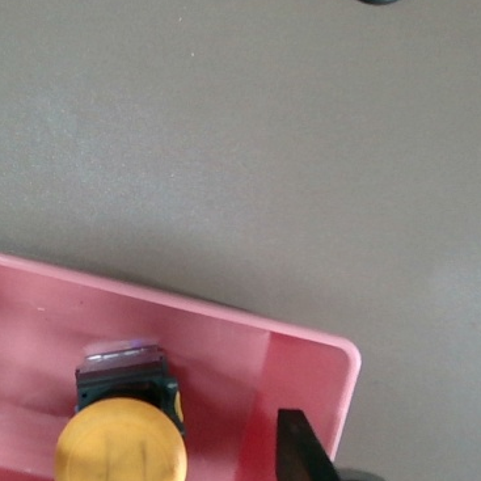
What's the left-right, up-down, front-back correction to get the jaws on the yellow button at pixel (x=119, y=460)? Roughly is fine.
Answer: 0 centimetres left; 0 centimetres down; 2 centimetres back
